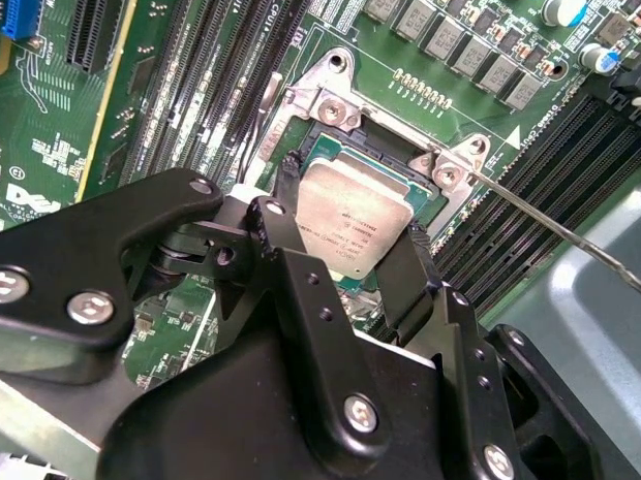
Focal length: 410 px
Which would the camera see as farther away: the surface at (254, 126) or the surface at (426, 390)?
1: the surface at (426, 390)
2: the surface at (254, 126)
2
How far away does the surface at (591, 67) sit from the point where this was shot?
1: 20.8 centimetres
2: 12.3 centimetres
2
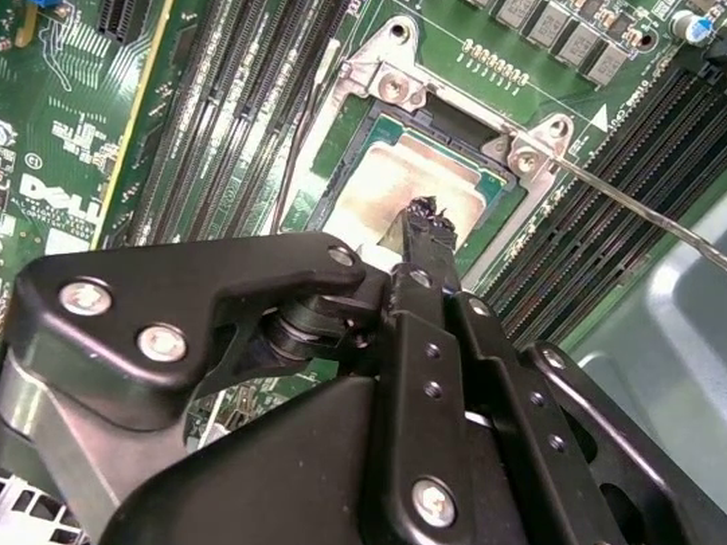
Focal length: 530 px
Which would the camera see as farther away: the surface at (508, 105) or the surface at (270, 340)?
1: the surface at (270, 340)
2: the surface at (508, 105)
2
How far away does the surface at (406, 496) sit from the point where this was shot?
1: 9.7 centimetres
2: 6.1 centimetres
2
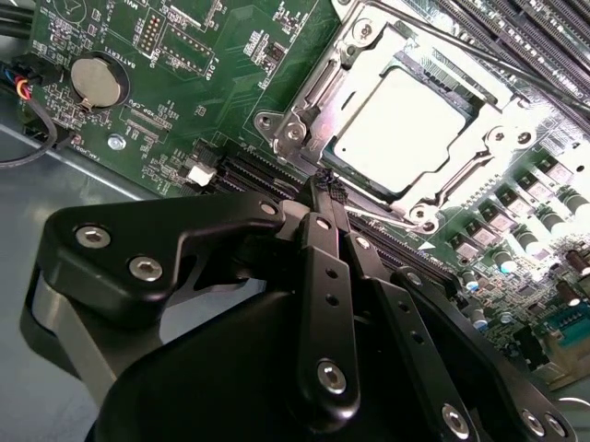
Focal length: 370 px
Which would the camera see as farther away: the surface at (364, 117) or the surface at (230, 283)?
1: the surface at (364, 117)
2: the surface at (230, 283)
1
How far away does the surface at (561, 250) sit from the point where this was shot?
1: 8.6 centimetres
2: 39.5 centimetres
3: 85.0 centimetres
4: 18.4 centimetres
4
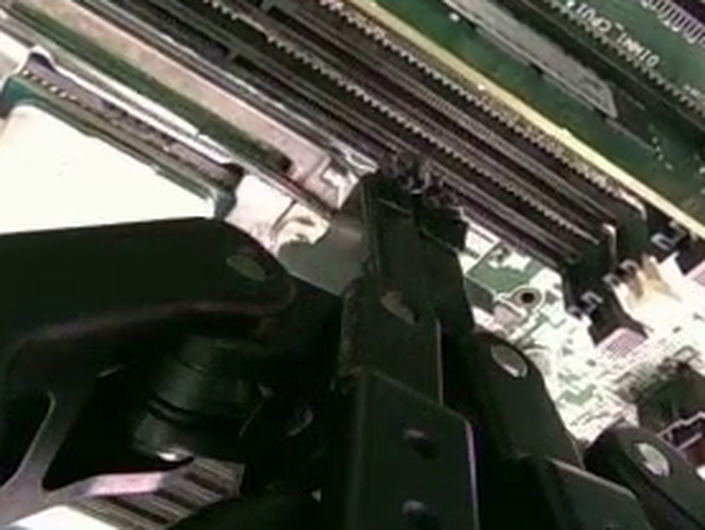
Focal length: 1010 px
Which would the camera see as farther away: the surface at (446, 375) or the surface at (691, 182)?
1: the surface at (691, 182)
2: the surface at (446, 375)
1
How far away does the surface at (192, 197) sit from the point where this was shot?
1: 17.8 centimetres
2: 10.5 centimetres
1
